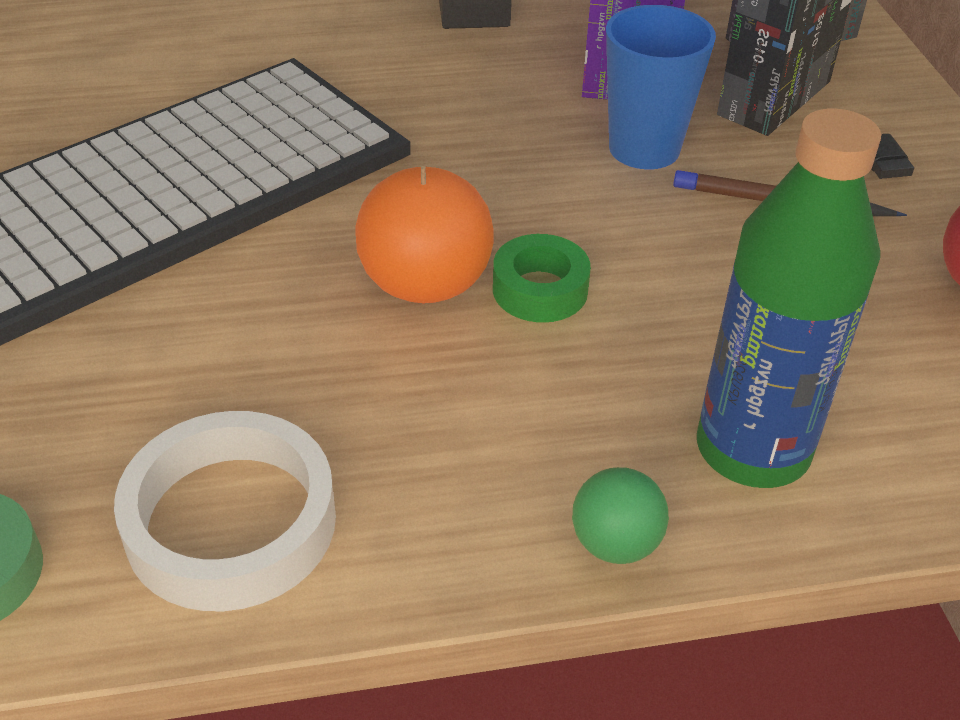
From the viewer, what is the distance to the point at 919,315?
651 mm

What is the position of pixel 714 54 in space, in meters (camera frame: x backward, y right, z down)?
(-0.847, 0.170, -0.222)

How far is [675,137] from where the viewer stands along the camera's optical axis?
73.0cm

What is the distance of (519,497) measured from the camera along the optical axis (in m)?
0.555

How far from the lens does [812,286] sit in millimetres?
471

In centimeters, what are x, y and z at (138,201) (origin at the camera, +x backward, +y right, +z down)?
(-68.6, -20.1, -9.3)

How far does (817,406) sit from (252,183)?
0.359 meters

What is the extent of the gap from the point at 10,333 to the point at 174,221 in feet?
0.369

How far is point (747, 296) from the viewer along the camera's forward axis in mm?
494

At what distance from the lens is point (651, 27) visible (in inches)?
28.78

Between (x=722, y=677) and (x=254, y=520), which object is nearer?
(x=254, y=520)

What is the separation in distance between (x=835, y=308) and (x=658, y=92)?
0.260 meters

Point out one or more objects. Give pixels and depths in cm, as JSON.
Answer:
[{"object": "keyboard", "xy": [175, 187], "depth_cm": 70.0}, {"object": "ball", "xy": [620, 515], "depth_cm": 50.0}]

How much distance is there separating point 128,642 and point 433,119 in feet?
1.370

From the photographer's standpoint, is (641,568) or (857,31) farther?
(857,31)

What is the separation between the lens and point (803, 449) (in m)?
0.547

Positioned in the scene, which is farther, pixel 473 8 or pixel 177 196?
pixel 473 8

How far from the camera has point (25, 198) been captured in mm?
684
